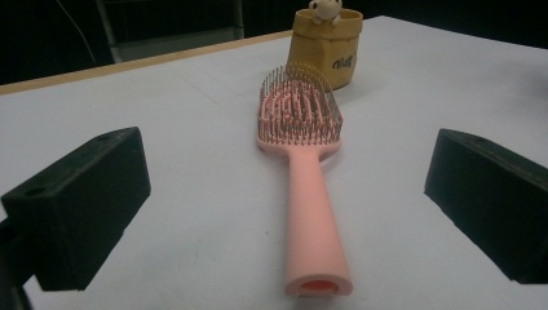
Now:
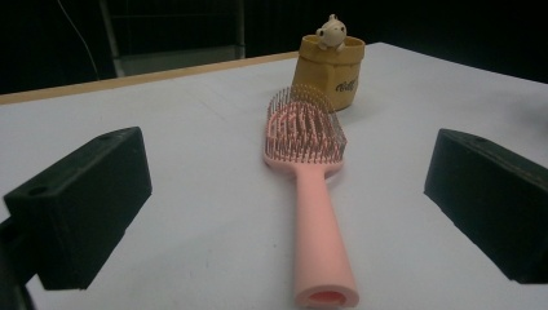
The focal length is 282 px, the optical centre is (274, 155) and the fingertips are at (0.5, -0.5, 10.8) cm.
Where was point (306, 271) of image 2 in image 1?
[298, 259]
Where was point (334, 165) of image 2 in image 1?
[329, 146]
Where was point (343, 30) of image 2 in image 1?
[338, 1]
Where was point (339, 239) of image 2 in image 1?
[333, 225]
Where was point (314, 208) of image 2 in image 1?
[307, 193]
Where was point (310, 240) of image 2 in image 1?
[301, 227]
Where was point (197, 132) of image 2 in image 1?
[189, 117]
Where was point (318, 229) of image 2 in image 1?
[310, 215]
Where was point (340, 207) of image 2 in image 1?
[336, 190]
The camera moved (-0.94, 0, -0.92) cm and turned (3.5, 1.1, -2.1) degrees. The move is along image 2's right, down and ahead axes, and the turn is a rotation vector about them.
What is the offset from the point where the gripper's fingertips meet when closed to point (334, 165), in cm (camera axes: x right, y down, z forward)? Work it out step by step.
Same point in image 1: (329, 146)
Lens distortion: small, but the shift is too small to rely on once the turn is undone
Depth ~ 22.4 cm
Right of the camera = (x - centre x) * depth / focal length = (334 - 274) * 22.4 / 282 = 4.8 cm
Down from the camera = (y - centre y) * depth / focal length = (165 - 155) * 22.4 / 282 = 0.8 cm
Offset = (right, down, depth) - fingertips = (4.8, 0.8, 22.4) - (0.5, -0.5, 10.8) = (4.3, 1.3, 11.6) cm
Between the fingers? no
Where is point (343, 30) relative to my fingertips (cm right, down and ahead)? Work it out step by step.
Same point in image 1: (338, 1)
Lens distortion: small
Without the rotation = (338, 1) rotated by (-3.5, -1.1, 2.1) degrees = (336, 25)
Shift in x = 336 - 343 = -7 px, too small to triangulate
Depth ~ 28.9 cm
Right of the camera ~ 7.1 cm
Down from the camera ~ -13.0 cm
Offset = (right, down, depth) - fingertips = (7.1, -13.0, 28.9) - (0.5, -0.5, 10.8) = (6.6, -12.5, 18.1) cm
Between the fingers? no
